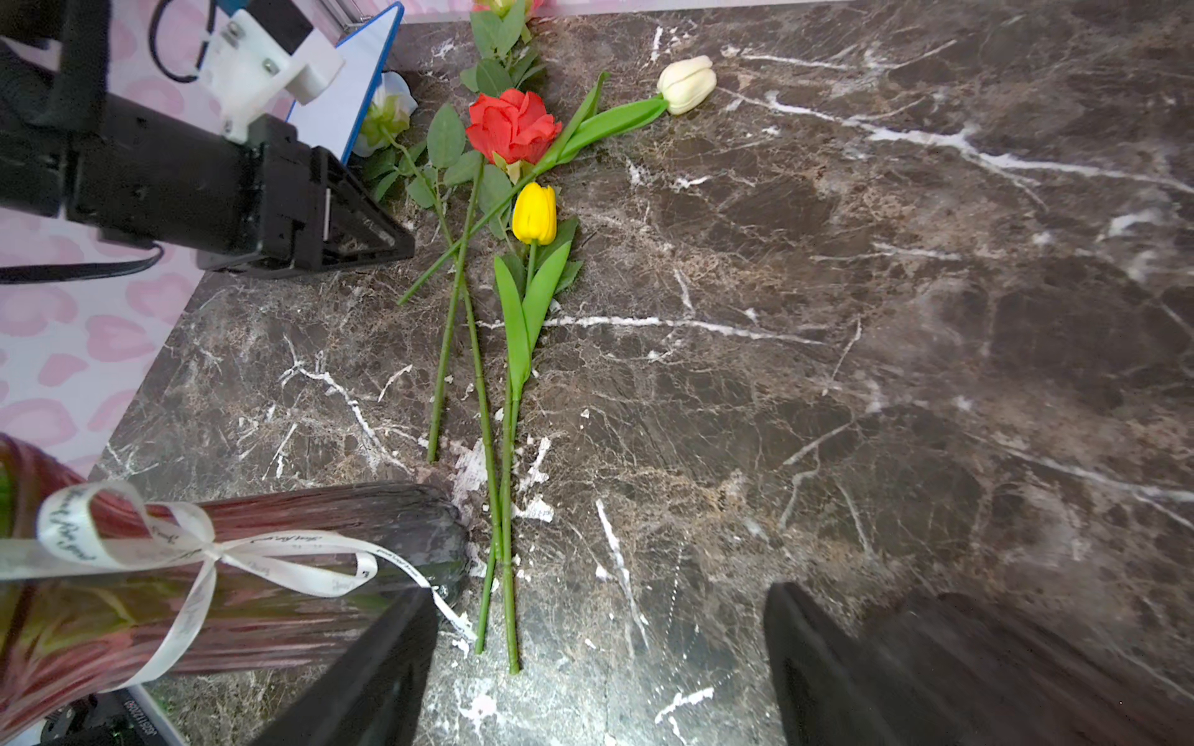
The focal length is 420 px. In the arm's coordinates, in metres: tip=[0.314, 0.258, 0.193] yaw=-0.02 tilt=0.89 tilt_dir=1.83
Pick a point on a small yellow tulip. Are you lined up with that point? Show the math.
Small yellow tulip: at (532, 224)
Spot straight below the gripper: (688, 577)
Error right in the image ≈ -0.099 m
Error up in the image ≈ 0.238 m
Image right, in the arm's axes = (cos(yaw), sin(yaw)) = (cos(-0.02), sin(-0.02)) = (1.000, -0.020)
Image up, in the arm's axes = (-sin(yaw), cos(yaw)) = (0.020, 1.000)
Move = error right × image right + error up × image up = -0.099 × (1.000, -0.020) + 0.238 × (0.020, 1.000) = (-0.094, 0.240) m
Goal = tip + move = (0.314, 0.258) + (-0.094, 0.240) = (0.220, 0.498) m
Length of the move = √((-0.094)² + 0.240²) = 0.258 m
Lined up (within 0.02 m)? 0.258 ≥ 0.02, so no
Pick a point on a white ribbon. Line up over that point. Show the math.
White ribbon: at (188, 539)
Spot straight below the gripper: (688, 577)
Error right in the image ≈ -0.163 m
Error up in the image ≈ 0.015 m
Image right, in the arm's axes = (cos(yaw), sin(yaw)) = (cos(-0.02), sin(-0.02)) = (1.000, -0.020)
Image up, in the arm's axes = (-sin(yaw), cos(yaw)) = (0.020, 1.000)
Move = error right × image right + error up × image up = -0.163 × (1.000, -0.020) + 0.015 × (0.020, 1.000) = (-0.163, 0.018) m
Goal = tip + move = (0.314, 0.258) + (-0.163, 0.018) = (0.151, 0.276) m
Length of the move = √((-0.163)² + 0.018²) = 0.164 m
Lined up before moving (within 0.02 m)? 0.164 ≥ 0.02, so no
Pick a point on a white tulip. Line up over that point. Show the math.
White tulip: at (686, 86)
Spot straight below the gripper: (688, 577)
Error right in the image ≈ 0.028 m
Error up in the image ≈ 0.339 m
Image right, in the arm's axes = (cos(yaw), sin(yaw)) = (cos(-0.02), sin(-0.02)) = (1.000, -0.020)
Image up, in the arm's axes = (-sin(yaw), cos(yaw)) = (0.020, 1.000)
Move = error right × image right + error up × image up = 0.028 × (1.000, -0.020) + 0.339 × (0.020, 1.000) = (0.035, 0.338) m
Goal = tip + move = (0.314, 0.258) + (0.035, 0.338) = (0.349, 0.596) m
Length of the move = √(0.035² + 0.338²) = 0.340 m
Lined up before moving (within 0.02 m)? 0.340 ≥ 0.02, so no
